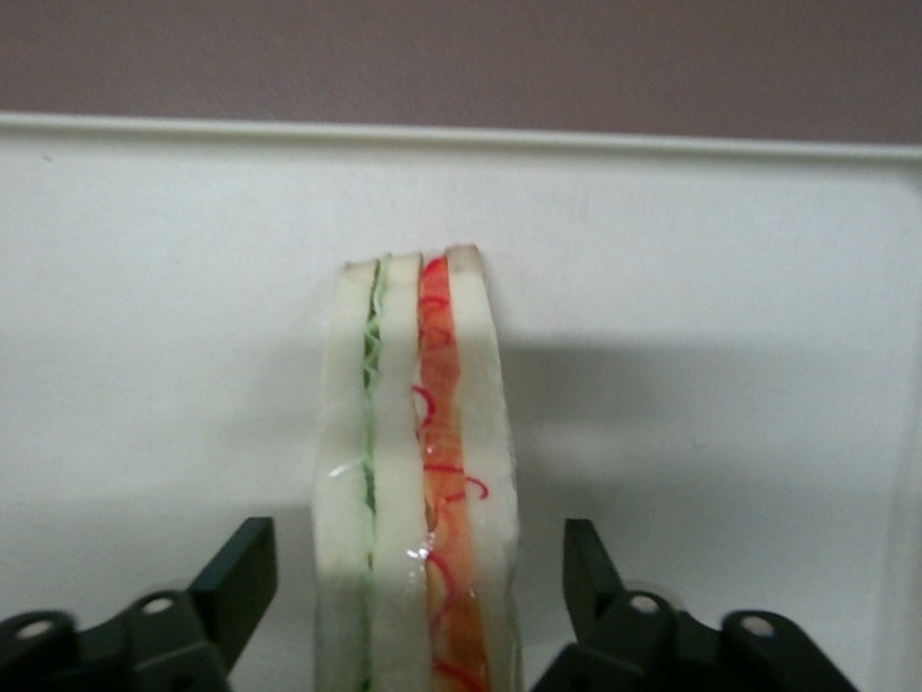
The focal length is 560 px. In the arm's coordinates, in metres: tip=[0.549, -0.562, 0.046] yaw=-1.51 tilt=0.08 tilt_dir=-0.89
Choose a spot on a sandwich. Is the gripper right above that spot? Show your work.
Sandwich: at (418, 476)
Spot straight below the gripper: (423, 532)
Error right in the image ≈ 0.000 m
Error up in the image ≈ 0.025 m
Image right, in the arm's axes = (cos(yaw), sin(yaw)) = (cos(-1.51), sin(-1.51)) = (0.061, -0.998)
Image up, in the arm's axes = (-sin(yaw), cos(yaw)) = (0.998, 0.061)
Move = error right × image right + error up × image up = 0.000 × (0.061, -0.998) + 0.025 × (0.998, 0.061) = (0.025, 0.002) m
New position = tip + move = (0.549, -0.562) + (0.025, 0.002) = (0.574, -0.560) m
Distance to move = √(0.025² + 0.002²) = 0.025 m
Lined up (within 0.02 m)? 0.025 ≥ 0.02, so no
